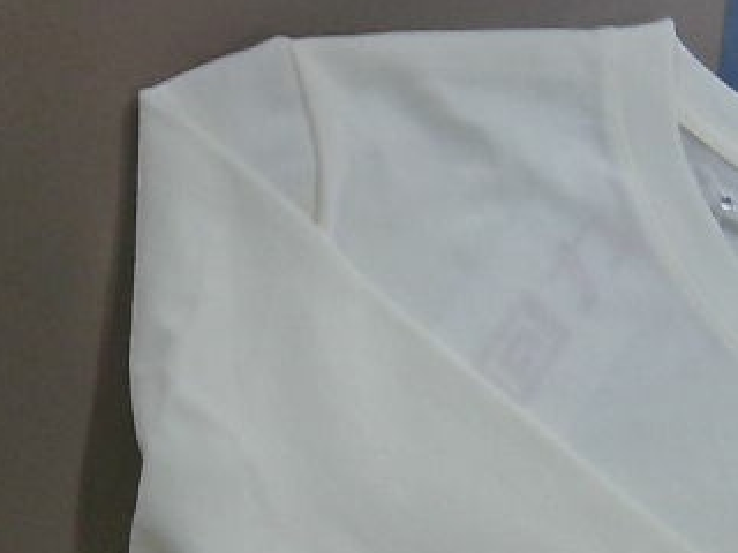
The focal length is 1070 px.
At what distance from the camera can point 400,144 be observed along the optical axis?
0.314 meters

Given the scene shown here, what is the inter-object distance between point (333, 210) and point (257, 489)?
8.1 cm

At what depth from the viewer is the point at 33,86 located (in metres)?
0.281

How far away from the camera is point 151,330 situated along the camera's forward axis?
0.897ft

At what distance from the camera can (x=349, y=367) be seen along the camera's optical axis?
0.285m

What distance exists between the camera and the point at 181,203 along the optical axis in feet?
0.934

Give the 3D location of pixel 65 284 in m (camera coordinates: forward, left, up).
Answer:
(0.272, 0.078, -0.002)

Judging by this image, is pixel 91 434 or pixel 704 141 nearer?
pixel 91 434

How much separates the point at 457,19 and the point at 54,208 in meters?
0.138

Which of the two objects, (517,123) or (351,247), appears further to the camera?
(517,123)

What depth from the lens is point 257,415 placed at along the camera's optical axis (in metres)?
0.274

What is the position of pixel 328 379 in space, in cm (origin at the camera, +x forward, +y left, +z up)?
(28.2, 1.1, -2.7)

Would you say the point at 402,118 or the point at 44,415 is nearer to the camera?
the point at 44,415

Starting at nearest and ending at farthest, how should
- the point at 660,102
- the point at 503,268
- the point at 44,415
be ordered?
1. the point at 44,415
2. the point at 503,268
3. the point at 660,102

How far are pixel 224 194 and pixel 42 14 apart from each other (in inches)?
2.78

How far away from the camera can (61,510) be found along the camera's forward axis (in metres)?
0.259

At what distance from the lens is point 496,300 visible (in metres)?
0.313

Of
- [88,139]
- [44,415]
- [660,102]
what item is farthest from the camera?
[660,102]

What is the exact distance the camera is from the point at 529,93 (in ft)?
1.096

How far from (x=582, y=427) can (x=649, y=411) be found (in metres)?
0.023

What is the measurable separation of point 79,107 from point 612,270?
164 millimetres

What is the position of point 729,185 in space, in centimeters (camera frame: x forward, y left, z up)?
(35.2, -11.5, 2.9)

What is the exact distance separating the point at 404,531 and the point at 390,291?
0.066m
